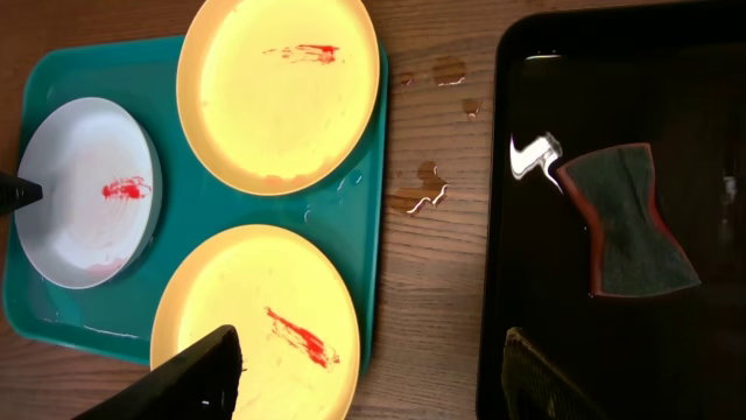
fingertip approach offset of the sponge near 641,266: 112 millimeters
sideways offset of the sponge near 641,266 from fingertips: 156 millimeters to the right
hand-cam up/down offset from the gripper's centerline to the black tray near 644,81: 45 millimeters up
fingertip-to-plate near 281,65 lateral offset: 76 millimeters to the left
gripper lateral delta to the black tray near 644,81: 179 millimeters to the right
